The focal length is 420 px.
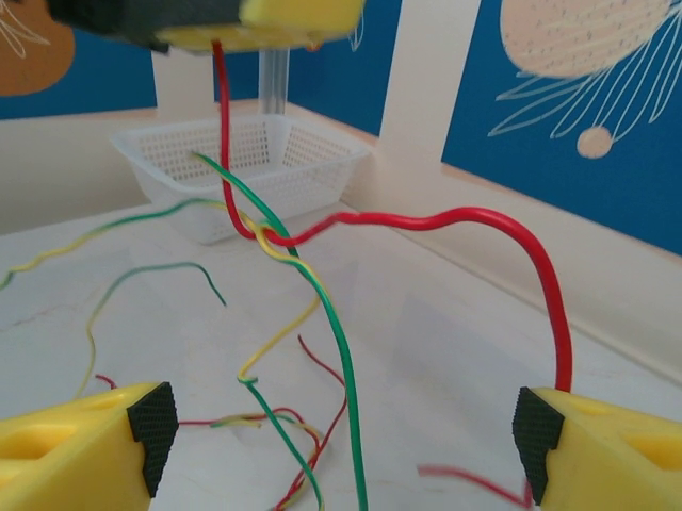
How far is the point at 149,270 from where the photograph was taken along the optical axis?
0.528m

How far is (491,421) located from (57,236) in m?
0.588

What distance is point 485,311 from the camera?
53.7 cm

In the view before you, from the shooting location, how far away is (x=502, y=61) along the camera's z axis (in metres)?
0.522

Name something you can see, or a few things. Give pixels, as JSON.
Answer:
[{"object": "red cable", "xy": [426, 220]}, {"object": "green cable", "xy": [341, 351]}, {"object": "small knot", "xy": [268, 235]}]

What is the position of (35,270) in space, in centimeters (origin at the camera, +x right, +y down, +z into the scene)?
(-36.7, 1.9, 50.2)

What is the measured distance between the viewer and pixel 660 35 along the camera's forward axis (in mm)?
410

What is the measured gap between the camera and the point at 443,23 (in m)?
0.561

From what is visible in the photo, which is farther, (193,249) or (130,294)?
(193,249)

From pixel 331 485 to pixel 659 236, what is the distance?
1.425 ft

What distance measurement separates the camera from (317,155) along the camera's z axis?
2.581 feet

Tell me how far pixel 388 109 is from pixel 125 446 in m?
0.662

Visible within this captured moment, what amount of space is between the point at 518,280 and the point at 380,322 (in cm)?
23.2

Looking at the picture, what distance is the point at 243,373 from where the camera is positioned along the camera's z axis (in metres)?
0.402

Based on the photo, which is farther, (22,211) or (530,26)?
(22,211)

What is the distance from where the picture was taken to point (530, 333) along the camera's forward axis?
510 mm

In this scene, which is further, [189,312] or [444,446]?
[189,312]

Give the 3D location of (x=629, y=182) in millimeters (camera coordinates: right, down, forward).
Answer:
(325, -82, 465)
